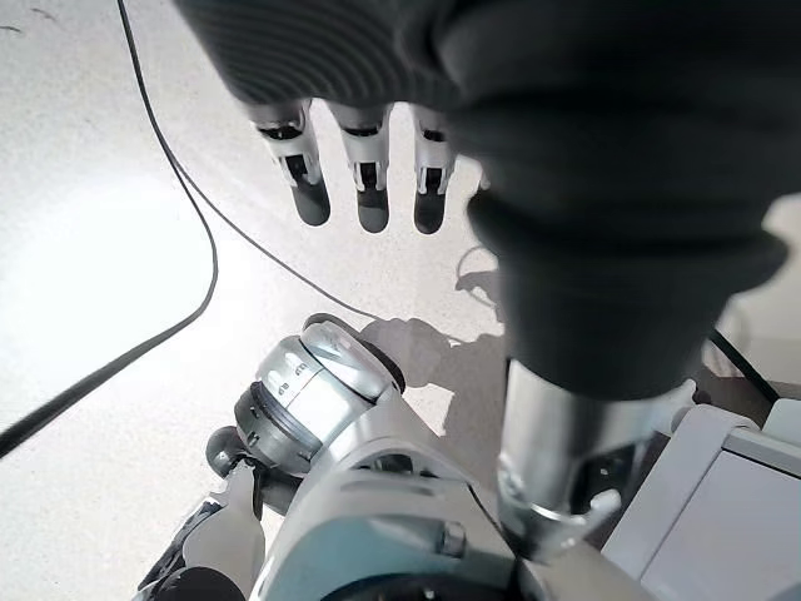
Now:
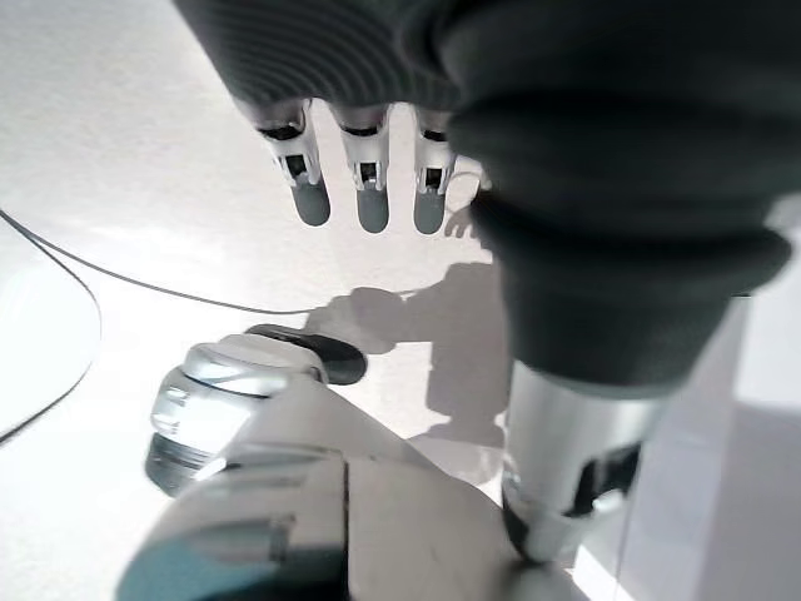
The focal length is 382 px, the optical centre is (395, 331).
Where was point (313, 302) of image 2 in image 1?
[379, 313]
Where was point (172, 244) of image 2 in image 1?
[285, 218]
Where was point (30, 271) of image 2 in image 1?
[162, 193]
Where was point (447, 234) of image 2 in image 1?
hidden
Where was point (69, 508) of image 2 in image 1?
[97, 410]
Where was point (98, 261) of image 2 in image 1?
[220, 207]
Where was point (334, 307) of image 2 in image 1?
[397, 327]
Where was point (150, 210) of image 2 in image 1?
[281, 183]
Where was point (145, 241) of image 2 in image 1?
[265, 206]
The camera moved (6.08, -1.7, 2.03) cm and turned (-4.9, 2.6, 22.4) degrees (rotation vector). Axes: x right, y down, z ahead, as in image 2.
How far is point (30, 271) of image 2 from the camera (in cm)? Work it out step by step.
In image 1: (162, 193)
Lens distortion: small
Corrected for the turn = (162, 193) rotated by (4.9, -2.6, -22.4) degrees = (88, 261)
Parallax in x = 88 - 30 = 58 px
Pixels from centre = 88 - 395 = -307 px
Depth = (focal length × move right - pixels from centre × move ahead) / parallax = (382 × 6.08 - (-307) × 2.03) / 58 = (2322.56 - (-623.21)) / 58 = 2945.77 / 58 = 50.8 cm
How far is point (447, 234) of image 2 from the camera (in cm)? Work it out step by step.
In image 1: hidden, so can't triangulate
Estimated depth ≈ 66.3 cm
